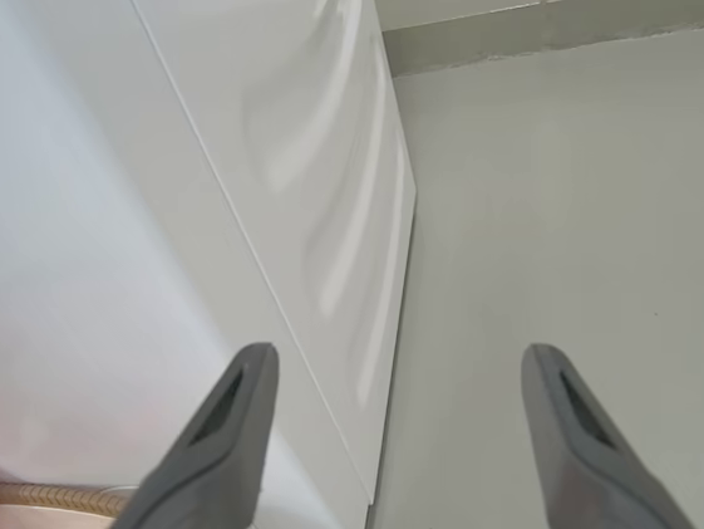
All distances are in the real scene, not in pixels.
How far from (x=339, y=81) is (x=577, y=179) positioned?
0.375 m

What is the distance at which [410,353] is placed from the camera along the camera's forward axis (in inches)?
22.55

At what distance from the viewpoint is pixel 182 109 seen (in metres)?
0.241

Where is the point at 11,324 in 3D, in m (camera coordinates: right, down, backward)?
(-0.145, 0.026, -0.269)

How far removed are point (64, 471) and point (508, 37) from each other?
870 millimetres

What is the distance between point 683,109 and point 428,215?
1.155 feet

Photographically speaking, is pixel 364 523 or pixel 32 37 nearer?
pixel 32 37

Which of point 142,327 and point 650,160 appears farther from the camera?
point 650,160

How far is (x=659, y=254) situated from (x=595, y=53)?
463mm

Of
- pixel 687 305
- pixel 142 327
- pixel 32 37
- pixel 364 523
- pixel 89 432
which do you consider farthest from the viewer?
pixel 687 305

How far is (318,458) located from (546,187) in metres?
0.487

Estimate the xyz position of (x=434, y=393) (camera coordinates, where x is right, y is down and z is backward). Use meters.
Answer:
(0.072, 0.113, -0.532)

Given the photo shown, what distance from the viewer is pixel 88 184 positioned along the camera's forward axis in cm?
20.9

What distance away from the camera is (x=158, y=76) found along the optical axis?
0.228m

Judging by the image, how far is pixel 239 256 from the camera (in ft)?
0.901

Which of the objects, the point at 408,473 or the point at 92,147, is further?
the point at 408,473

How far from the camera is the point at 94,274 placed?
239 millimetres

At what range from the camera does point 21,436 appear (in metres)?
0.339

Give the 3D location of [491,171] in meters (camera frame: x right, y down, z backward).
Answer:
(0.171, -0.113, -0.768)

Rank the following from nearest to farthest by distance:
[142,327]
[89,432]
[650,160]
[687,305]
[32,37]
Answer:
1. [32,37]
2. [142,327]
3. [89,432]
4. [687,305]
5. [650,160]

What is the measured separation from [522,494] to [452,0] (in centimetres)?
82.6

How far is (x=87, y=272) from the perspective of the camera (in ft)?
0.783

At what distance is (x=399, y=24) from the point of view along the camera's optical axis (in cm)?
100.4
